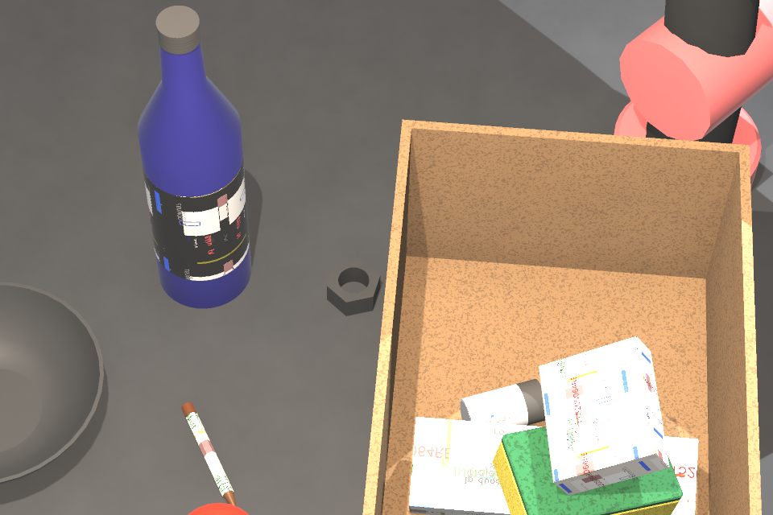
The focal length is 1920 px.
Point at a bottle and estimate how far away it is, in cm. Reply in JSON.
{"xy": [194, 173], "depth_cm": 140.1}
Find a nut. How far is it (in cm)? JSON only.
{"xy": [353, 274], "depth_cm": 155.6}
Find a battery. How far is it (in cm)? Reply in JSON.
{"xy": [506, 405], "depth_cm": 145.9}
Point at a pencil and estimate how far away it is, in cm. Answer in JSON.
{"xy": [208, 452], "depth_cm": 146.1}
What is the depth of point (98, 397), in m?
1.441
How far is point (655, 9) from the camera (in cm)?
174.0
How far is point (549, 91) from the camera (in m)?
1.683
